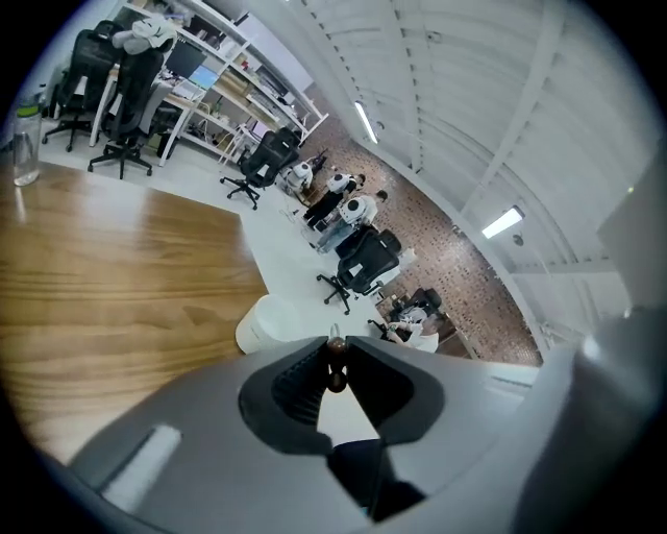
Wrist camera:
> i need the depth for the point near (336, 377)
Around 3.7 inches.
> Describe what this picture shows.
A wide-angle, tilted view from a gripper beside a wooden table shows a bright workspace with black office chairs, white shelves, a few people in the background, a brick wall and a white arched ceiling.
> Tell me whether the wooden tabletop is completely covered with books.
No, it's mostly bare.
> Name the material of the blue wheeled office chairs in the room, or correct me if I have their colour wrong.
The office chairs are black, not blue.
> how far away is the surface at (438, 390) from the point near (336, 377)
Approximately 2.8 inches.
